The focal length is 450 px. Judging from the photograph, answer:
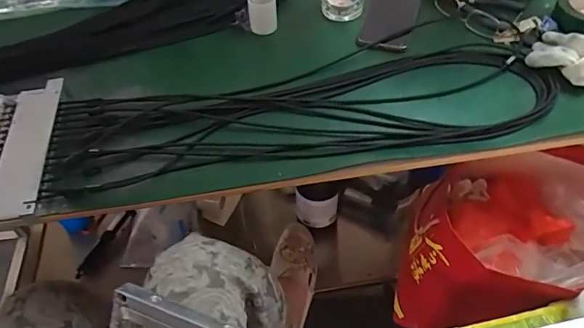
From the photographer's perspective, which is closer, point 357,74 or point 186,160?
point 186,160

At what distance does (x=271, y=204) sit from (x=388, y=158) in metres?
0.516

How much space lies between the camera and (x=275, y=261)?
0.871m

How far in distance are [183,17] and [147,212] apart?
0.436 metres

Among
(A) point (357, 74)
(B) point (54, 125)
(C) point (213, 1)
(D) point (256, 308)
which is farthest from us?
(C) point (213, 1)

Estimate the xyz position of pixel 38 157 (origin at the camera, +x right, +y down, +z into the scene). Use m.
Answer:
(-0.300, -0.007, 0.537)

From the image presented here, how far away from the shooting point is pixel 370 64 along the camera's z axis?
640 mm

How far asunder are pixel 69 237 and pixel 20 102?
492mm

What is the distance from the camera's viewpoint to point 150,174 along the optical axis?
534 millimetres

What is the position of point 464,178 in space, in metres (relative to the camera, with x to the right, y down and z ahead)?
(0.320, 0.026, 0.842)

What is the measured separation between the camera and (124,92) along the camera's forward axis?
0.610 metres

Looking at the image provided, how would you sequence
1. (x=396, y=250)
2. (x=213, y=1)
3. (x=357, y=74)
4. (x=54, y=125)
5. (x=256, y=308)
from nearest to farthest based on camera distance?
(x=256, y=308) → (x=54, y=125) → (x=357, y=74) → (x=213, y=1) → (x=396, y=250)

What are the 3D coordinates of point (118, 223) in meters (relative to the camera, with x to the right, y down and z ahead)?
(-0.364, 0.125, 0.951)

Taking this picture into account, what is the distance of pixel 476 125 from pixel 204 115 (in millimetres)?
342

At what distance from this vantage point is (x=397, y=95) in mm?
604

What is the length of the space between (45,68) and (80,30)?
7.7cm

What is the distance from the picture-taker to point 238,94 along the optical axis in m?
0.608

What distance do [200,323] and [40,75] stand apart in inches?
17.46

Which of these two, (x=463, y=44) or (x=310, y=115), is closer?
(x=310, y=115)

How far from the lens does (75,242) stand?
1.012 m

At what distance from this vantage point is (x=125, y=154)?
0.549 m

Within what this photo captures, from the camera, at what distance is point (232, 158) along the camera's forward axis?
1.804ft
